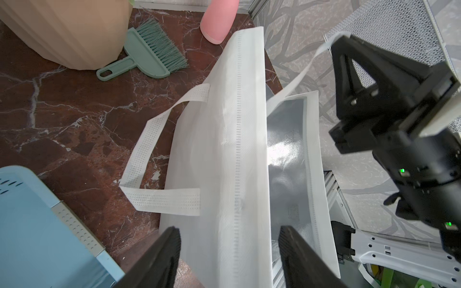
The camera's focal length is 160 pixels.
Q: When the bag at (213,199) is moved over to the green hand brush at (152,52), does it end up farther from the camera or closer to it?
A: Farther
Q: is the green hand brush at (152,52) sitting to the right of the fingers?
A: No
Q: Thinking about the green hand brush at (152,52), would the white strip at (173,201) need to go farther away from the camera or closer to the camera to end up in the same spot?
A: Farther
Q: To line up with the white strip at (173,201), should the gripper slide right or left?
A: Left
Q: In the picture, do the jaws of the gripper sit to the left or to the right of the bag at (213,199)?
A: Right
